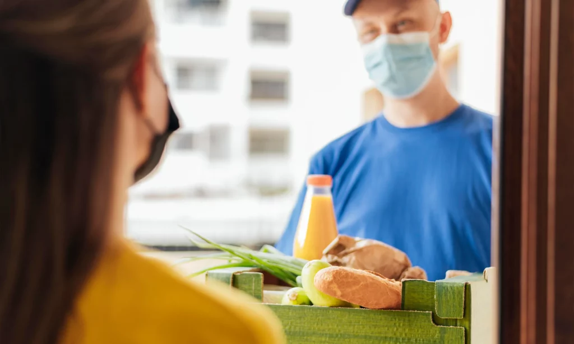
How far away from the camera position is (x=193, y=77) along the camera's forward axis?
5.34 m

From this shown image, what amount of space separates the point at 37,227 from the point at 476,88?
110 centimetres

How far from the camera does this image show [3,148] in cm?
38

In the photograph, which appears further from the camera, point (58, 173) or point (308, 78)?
point (308, 78)

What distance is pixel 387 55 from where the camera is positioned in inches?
38.5

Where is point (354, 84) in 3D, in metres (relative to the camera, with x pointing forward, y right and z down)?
(1.44, 0.18, -0.24)

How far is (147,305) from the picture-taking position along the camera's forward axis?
0.37 meters

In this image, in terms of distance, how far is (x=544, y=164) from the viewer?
1.61 ft

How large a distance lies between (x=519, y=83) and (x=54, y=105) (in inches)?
16.0

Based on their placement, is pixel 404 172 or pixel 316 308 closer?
pixel 316 308

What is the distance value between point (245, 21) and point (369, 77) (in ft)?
17.4

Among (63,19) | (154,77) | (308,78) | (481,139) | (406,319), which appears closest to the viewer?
(63,19)

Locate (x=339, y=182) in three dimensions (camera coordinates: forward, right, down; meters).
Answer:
(1.07, 0.11, 0.02)

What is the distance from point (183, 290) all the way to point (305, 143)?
510 centimetres

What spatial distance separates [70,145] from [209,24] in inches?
211

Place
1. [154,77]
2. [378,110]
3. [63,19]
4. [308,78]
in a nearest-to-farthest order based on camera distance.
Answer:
1. [63,19]
2. [154,77]
3. [378,110]
4. [308,78]

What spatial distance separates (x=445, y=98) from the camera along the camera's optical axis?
3.28ft

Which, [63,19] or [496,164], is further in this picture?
[496,164]

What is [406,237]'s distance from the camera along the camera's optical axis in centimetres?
97

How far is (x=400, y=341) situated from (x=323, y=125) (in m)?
1.68

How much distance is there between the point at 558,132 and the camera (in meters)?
0.49

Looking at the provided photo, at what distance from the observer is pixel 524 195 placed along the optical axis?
0.50 metres

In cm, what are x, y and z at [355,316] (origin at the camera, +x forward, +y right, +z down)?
(70, 9, 19)
